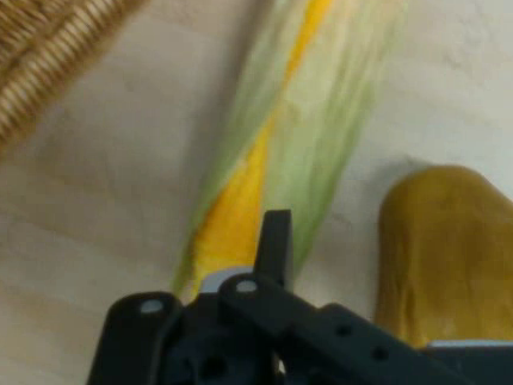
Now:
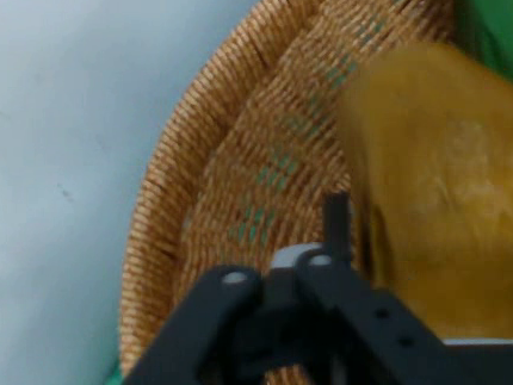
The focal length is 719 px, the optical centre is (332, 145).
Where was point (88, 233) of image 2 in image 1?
out of view
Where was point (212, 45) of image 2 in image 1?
out of view
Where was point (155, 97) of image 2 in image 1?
out of view
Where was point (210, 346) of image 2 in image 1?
on the gripper
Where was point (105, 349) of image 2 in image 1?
out of view
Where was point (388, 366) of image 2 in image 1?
on the gripper
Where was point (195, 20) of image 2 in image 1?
out of view
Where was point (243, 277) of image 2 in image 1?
on the gripper
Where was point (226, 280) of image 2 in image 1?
on the gripper
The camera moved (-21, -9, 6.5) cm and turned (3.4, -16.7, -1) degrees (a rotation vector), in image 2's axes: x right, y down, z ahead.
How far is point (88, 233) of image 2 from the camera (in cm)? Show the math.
Same point in image 1: out of view, so can't triangulate
Estimated depth ≈ 42.5 cm
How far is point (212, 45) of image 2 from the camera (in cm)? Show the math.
Same point in image 1: out of view, so can't triangulate
Estimated depth ≈ 47.3 cm
